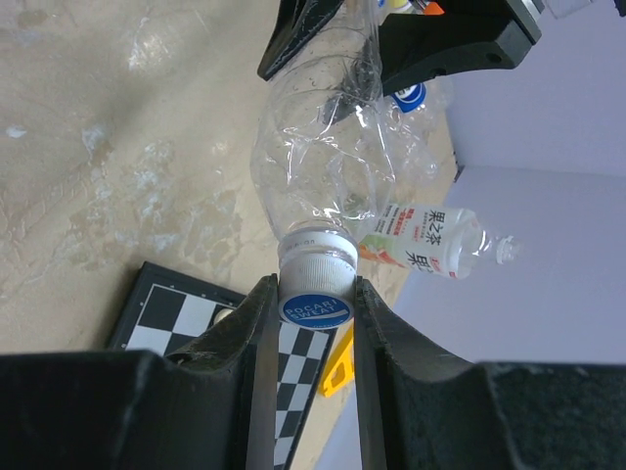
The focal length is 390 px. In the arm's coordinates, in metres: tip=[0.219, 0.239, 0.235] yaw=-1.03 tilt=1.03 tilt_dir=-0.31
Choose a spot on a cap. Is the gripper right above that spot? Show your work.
Cap: pixel (318, 279)
Spot straight below the gripper: (81, 214)
Error right in the picture ≈ -0.010 m, after correcting for the viewing angle (in raw pixels, the point is right of the landing spot)
Error up in the picture ≈ 0.008 m, after correcting for the viewing angle (in raw pixels, the point is below the landing spot)
Picture right, in the arm's axes = (cos(yaw), sin(yaw)) = (cos(-1.03), sin(-1.03)) = (0.515, -0.857)
Picture up, in the arm's axes = (-sin(yaw), cos(yaw)) = (0.857, 0.515)
Move = error right × picture right + error up × picture up = -0.010 × (0.515, -0.857) + 0.008 × (0.857, 0.515) = (0.002, 0.013) m
Goal = tip + move = (0.219, 0.239) + (0.002, 0.013) = (0.221, 0.252) m
Distance to move = √(0.002² + 0.013²) = 0.013 m
Lined up (within 0.02 m)? 0.013 < 0.02, so yes
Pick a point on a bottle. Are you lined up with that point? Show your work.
Bottle: pixel (428, 239)
Spot straight below the gripper: (81, 214)
Error right in the picture ≈ 0.330 m
Error up in the picture ≈ -0.068 m
Picture right, in the arm's axes = (cos(yaw), sin(yaw)) = (cos(-1.03), sin(-1.03)) = (0.515, -0.857)
Picture up, in the arm's axes = (-sin(yaw), cos(yaw)) = (0.857, 0.515)
Move = error right × picture right + error up × picture up = 0.330 × (0.515, -0.857) + (-0.068) × (0.857, 0.515) = (0.112, -0.318) m
Goal = tip + move = (0.219, 0.239) + (0.112, -0.318) = (0.331, -0.079) m
Distance to move = √(0.112² + (-0.318)²) = 0.337 m
Lined up (within 0.02 m)? 0.337 ≥ 0.02, so no
